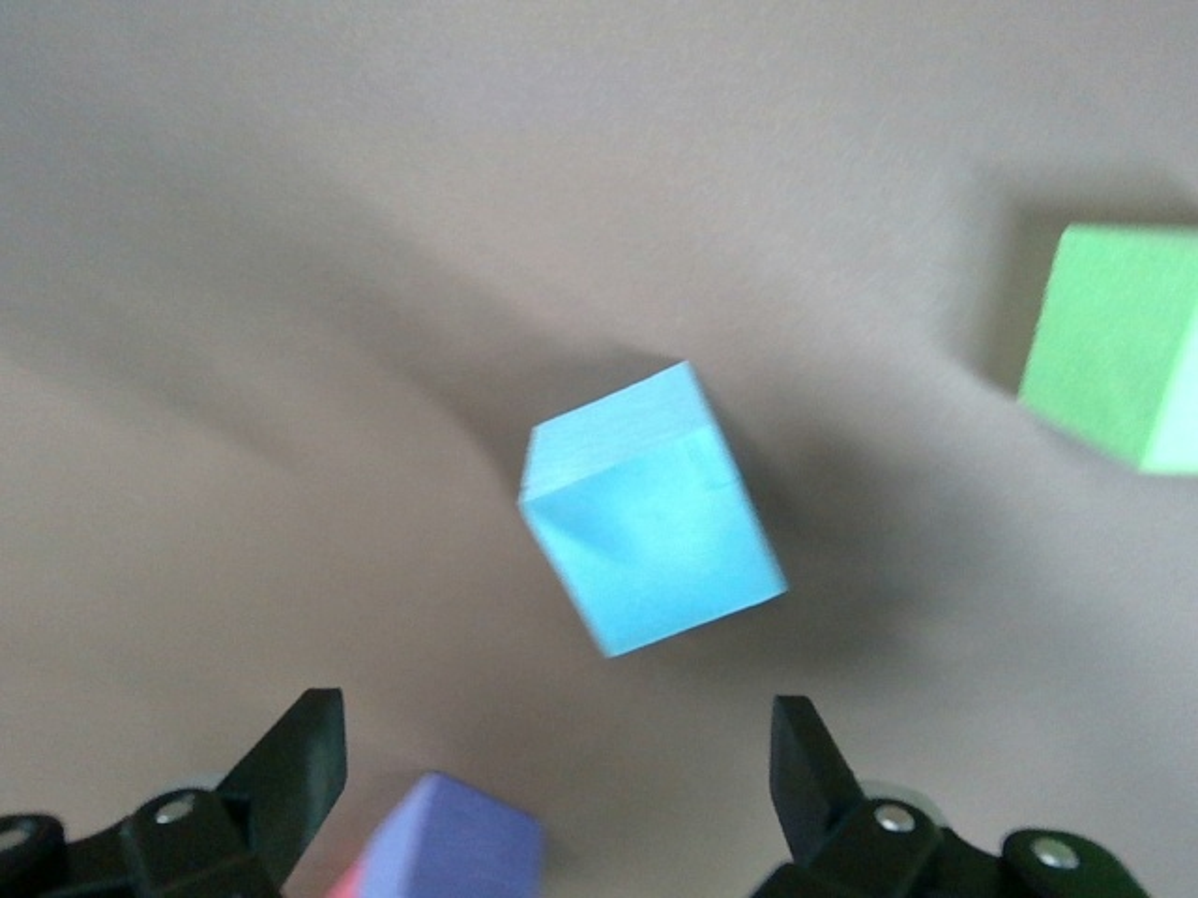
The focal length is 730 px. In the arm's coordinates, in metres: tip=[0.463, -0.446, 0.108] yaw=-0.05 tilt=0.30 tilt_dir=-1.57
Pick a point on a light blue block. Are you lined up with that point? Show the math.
Light blue block: at (639, 513)
Where the gripper would land: (566, 594)
Offset right in the image ≈ 0.022 m
Offset up in the image ≈ 0.027 m
Image right, in the arm's axes = (cos(yaw), sin(yaw)) = (cos(-0.05), sin(-0.05)) = (0.999, -0.050)
Image up, in the arm's axes = (-sin(yaw), cos(yaw)) = (0.050, 0.999)
Move = offset right × image right + offset up × image up = 0.022 × (0.999, -0.050) + 0.027 × (0.050, 0.999) = (0.023, 0.026) m
New position = tip + move = (0.463, -0.446) + (0.023, 0.026) = (0.486, -0.420) m
Distance to move = √(0.023² + 0.026²) = 0.035 m
Lined up (within 0.02 m)? 0.035 ≥ 0.02, so no
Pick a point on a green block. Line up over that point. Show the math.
Green block: at (1112, 363)
Where the gripper would land: (566, 594)
Offset right in the image ≈ 0.162 m
Offset up in the image ≈ 0.063 m
Image right, in the arm's axes = (cos(yaw), sin(yaw)) = (cos(-0.05), sin(-0.05)) = (0.999, -0.050)
Image up, in the arm's axes = (-sin(yaw), cos(yaw)) = (0.050, 0.999)
Move = offset right × image right + offset up × image up = 0.162 × (0.999, -0.050) + 0.063 × (0.050, 0.999) = (0.165, 0.055) m
New position = tip + move = (0.463, -0.446) + (0.165, 0.055) = (0.628, -0.391) m
Distance to move = √(0.165² + 0.055²) = 0.174 m
Lined up already (within 0.02 m)? 0.174 ≥ 0.02, so no
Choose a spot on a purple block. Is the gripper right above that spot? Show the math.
Purple block: at (452, 842)
Where the gripper would land: (566, 594)
Offset right in the image ≈ -0.051 m
Offset up in the image ≈ -0.133 m
Image right, in the arm's axes = (cos(yaw), sin(yaw)) = (cos(-0.05), sin(-0.05)) = (0.999, -0.050)
Image up, in the arm's axes = (-sin(yaw), cos(yaw)) = (0.050, 0.999)
Move = offset right × image right + offset up × image up = -0.051 × (0.999, -0.050) + (-0.133) × (0.050, 0.999) = (-0.058, -0.130) m
New position = tip + move = (0.463, -0.446) + (-0.058, -0.130) = (0.405, -0.576) m
Distance to move = √((-0.058)² + (-0.130)²) = 0.142 m
Lined up (within 0.02 m)? 0.142 ≥ 0.02, so no
